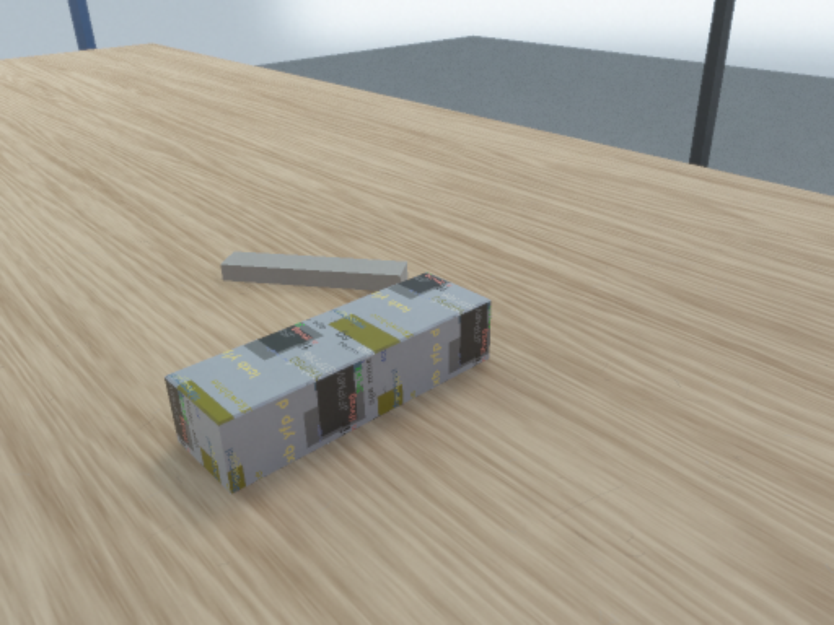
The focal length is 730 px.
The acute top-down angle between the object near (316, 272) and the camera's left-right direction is 11°.
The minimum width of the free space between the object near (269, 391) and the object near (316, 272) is 0.040 m.
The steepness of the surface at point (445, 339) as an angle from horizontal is 90°.
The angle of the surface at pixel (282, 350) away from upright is 90°.
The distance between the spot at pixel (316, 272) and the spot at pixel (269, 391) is 0.140 m.
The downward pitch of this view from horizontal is 28°.
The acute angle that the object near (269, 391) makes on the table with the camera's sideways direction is 42°.
